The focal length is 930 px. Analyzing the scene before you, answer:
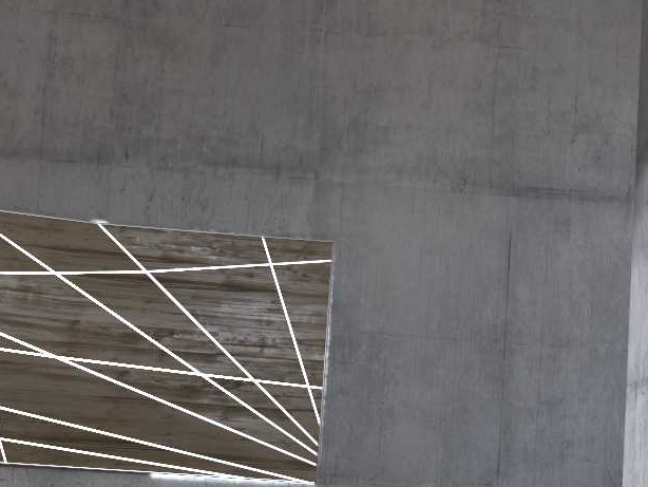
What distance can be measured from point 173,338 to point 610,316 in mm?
2739

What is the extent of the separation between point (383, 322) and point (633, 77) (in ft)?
7.51

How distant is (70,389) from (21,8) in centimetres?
248

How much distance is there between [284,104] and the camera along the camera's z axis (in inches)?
245

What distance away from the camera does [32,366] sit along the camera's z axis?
5.69 m

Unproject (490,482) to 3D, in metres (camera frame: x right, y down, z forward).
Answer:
(1.02, 1.45, 5.51)

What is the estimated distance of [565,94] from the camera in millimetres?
6177

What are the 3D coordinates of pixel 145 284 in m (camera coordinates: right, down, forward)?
(-1.10, 0.26, 5.89)

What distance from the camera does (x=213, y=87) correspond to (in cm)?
627

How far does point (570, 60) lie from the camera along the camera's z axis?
6241 millimetres

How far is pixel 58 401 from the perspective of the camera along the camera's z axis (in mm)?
5638

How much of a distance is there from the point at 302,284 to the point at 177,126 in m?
1.29

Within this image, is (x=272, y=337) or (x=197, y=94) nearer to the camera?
(x=272, y=337)

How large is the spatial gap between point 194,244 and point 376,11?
1.92 meters

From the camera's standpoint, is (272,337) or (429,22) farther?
(429,22)

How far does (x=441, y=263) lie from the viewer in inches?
232

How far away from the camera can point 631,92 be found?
617cm

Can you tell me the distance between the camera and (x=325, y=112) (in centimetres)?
620

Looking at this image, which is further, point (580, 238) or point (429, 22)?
point (429, 22)

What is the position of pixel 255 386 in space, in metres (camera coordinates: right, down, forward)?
(-0.42, 0.87, 5.70)

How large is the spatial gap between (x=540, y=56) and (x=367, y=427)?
265 centimetres
